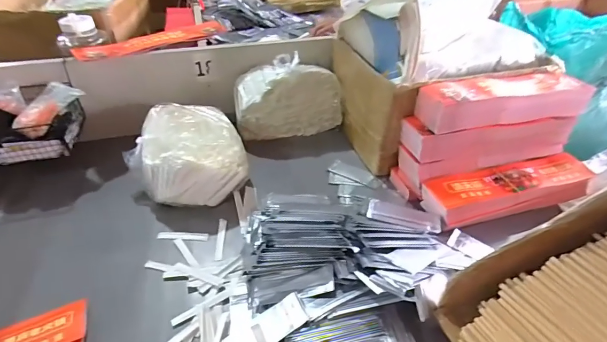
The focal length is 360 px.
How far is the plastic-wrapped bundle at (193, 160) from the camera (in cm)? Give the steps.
Opposite edges: (123, 155), (247, 155)
Actual size ≈ 25.6 cm
Apparent size = 247 - 123 = 124 px
Distance from the camera = focal length · actual size / apparent size = 360 · 25.6 / 124 = 74.3 cm
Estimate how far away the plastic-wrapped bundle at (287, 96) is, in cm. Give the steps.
Opposite edges: (234, 95), (341, 95)
Actual size ≈ 26.1 cm
Apparent size = 341 - 234 = 107 px
Distance from the camera = focal length · actual size / apparent size = 360 · 26.1 / 107 = 87.8 cm
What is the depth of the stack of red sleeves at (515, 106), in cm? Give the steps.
Opposite edges: (413, 112), (595, 88)
Actual size ≈ 34.8 cm
Apparent size = √((595 - 413)² + (112 - 88)²) = 184 px
Distance from the camera = focal length · actual size / apparent size = 360 · 34.8 / 184 = 68.1 cm
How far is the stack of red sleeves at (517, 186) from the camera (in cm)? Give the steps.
Opposite edges: (422, 206), (591, 171)
Actual size ≈ 33.2 cm
Apparent size = √((591 - 422)² + (206 - 171)²) = 173 px
Distance from the camera = focal length · actual size / apparent size = 360 · 33.2 / 173 = 69.1 cm
